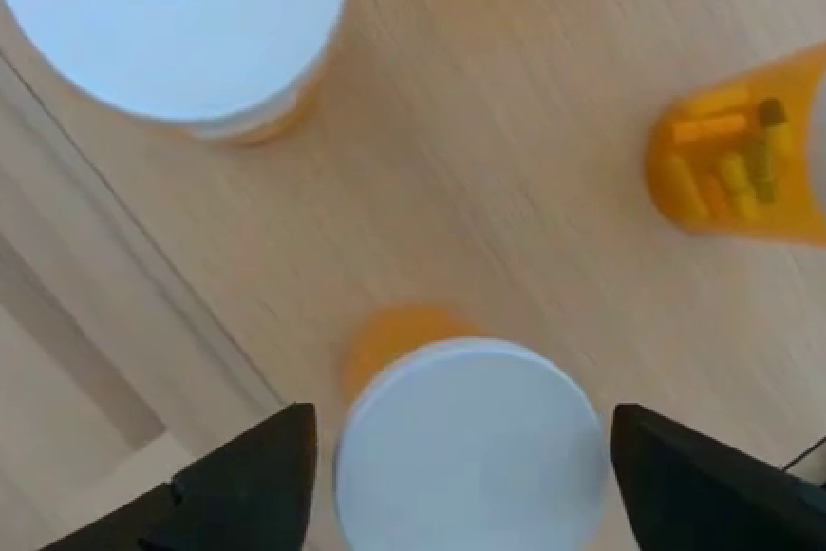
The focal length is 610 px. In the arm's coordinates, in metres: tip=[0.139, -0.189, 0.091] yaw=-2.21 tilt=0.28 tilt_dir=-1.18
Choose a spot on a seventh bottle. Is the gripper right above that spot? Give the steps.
Seventh bottle: pixel (469, 472)
Spot straight below the gripper: (473, 426)
Offset right in the image ≈ -0.003 m
Offset up in the image ≈ -0.005 m
Image right, in the arm's axes = (cos(yaw), sin(yaw)) = (cos(-2.21), sin(-2.21)) = (-0.597, -0.803)
Image up, in the arm's axes = (-sin(yaw), cos(yaw)) = (0.803, -0.597)
Move = offset right × image right + offset up × image up = -0.003 × (-0.597, -0.803) + (-0.005) × (0.803, -0.597) = (-0.002, 0.005) m
Goal = tip + move = (0.139, -0.189) + (-0.002, 0.005) = (0.137, -0.184) m
Length of the move = √((-0.002)² + 0.005²) = 0.005 m
Lined up (within 0.02 m)? 0.005 < 0.02, so yes
